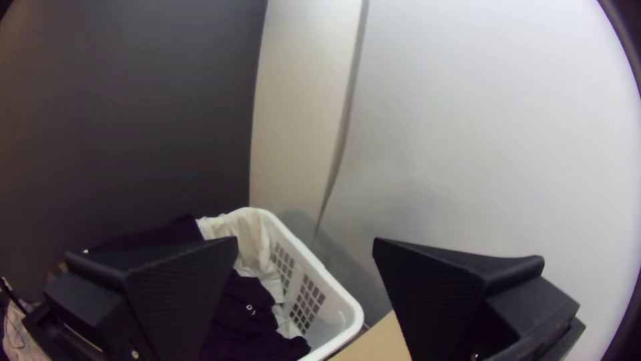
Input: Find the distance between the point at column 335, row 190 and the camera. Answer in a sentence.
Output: The point at column 335, row 190 has a depth from the camera of 27.7 inches.
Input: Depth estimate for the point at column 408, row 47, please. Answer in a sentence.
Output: Measured from the camera, the point at column 408, row 47 is 16.2 inches away.
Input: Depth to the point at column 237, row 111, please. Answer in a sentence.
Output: The image puts the point at column 237, row 111 at a depth of 39.1 inches.
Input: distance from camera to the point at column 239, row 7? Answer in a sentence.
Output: From the viewpoint of this photo, the point at column 239, row 7 is 29.3 inches away.
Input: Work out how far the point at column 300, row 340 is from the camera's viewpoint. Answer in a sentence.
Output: In this image, the depth of the point at column 300, row 340 is roughly 16.9 inches.
